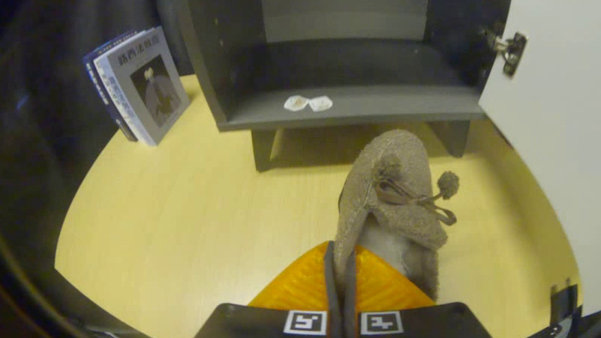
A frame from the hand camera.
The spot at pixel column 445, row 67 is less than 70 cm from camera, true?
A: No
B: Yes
B

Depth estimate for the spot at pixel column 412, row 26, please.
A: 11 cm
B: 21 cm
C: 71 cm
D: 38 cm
D

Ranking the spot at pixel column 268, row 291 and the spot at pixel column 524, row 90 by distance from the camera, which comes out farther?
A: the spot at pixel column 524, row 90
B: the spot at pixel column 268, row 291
A

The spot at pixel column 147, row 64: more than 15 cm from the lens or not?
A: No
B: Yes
B

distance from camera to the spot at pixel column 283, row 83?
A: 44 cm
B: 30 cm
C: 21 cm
B

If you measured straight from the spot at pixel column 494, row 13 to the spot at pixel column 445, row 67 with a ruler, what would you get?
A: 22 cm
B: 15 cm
B

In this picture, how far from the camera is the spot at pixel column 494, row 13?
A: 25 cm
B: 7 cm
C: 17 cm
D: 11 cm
C

